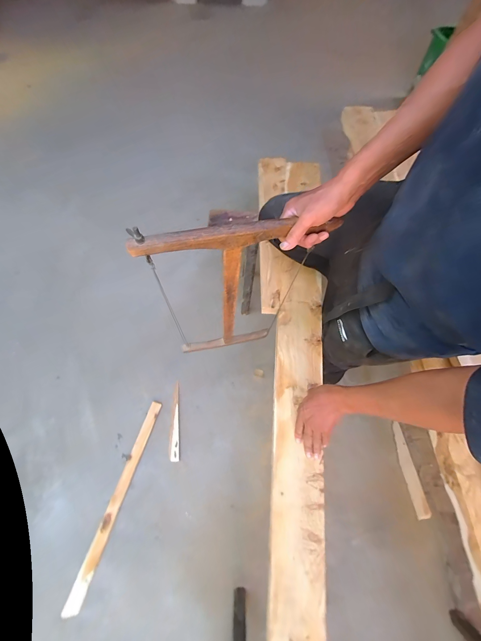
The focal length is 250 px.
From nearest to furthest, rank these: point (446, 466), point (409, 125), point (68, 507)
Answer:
1. point (409, 125)
2. point (446, 466)
3. point (68, 507)

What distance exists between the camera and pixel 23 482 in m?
1.09

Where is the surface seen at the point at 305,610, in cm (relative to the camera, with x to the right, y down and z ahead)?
(13.4, 59.5, 51.7)

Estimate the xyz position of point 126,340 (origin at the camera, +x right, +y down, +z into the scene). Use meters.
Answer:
(-0.633, 0.111, 1.408)

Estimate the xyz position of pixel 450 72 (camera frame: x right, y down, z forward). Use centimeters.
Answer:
(25.6, -30.1, 30.7)

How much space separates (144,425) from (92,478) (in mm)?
291

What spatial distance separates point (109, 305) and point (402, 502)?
174.7cm

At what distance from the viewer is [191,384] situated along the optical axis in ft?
4.16

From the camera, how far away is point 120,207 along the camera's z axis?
2.01m

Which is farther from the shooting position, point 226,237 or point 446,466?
point 446,466

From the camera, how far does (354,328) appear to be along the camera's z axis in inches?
21.44

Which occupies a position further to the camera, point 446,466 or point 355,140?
point 355,140

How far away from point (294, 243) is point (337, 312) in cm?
23.7

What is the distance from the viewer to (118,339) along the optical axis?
140.6 centimetres

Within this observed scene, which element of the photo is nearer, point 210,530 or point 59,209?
point 210,530

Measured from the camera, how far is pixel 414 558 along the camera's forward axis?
965 mm

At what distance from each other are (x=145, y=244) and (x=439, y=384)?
47.4 centimetres

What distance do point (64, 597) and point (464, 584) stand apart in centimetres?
147.1

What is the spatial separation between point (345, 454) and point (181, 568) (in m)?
0.82

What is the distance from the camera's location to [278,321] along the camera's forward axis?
759 millimetres

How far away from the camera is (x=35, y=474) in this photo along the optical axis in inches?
43.40

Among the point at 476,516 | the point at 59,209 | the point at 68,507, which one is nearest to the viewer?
the point at 476,516

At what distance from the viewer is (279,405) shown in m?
0.67
